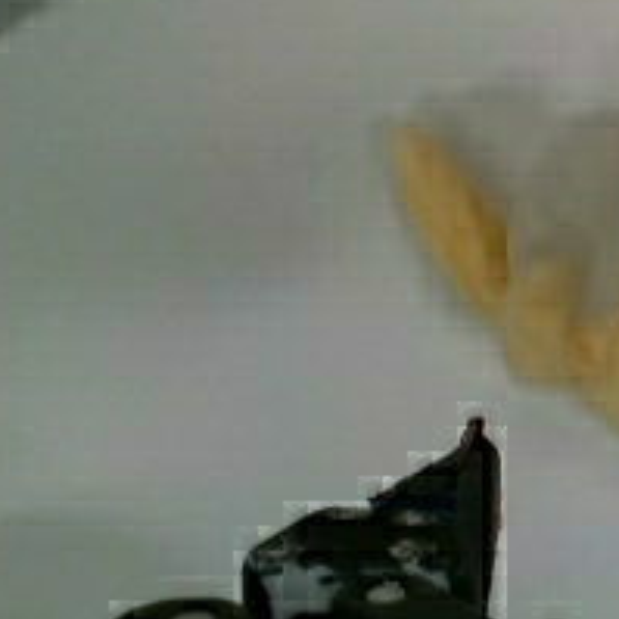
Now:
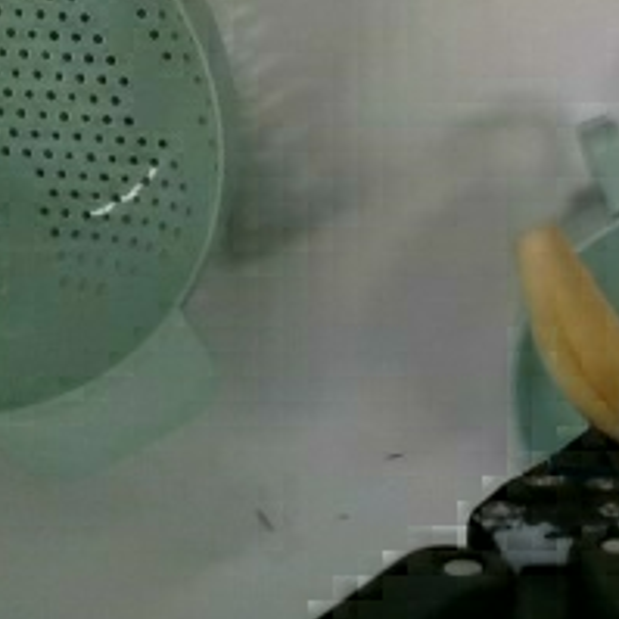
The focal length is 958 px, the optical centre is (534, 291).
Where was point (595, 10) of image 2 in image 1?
out of view
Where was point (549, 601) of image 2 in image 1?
on the gripper
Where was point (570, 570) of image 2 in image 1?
on the gripper
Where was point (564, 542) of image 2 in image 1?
on the gripper
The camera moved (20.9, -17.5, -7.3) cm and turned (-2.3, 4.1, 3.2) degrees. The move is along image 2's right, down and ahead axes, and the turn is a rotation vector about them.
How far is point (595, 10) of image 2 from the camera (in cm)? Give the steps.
In image 1: out of view, so can't triangulate
Estimated depth ≈ 38.6 cm
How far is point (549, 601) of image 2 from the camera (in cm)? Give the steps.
In image 1: it moves with the camera, so can't triangulate
Estimated depth ≈ 10.9 cm
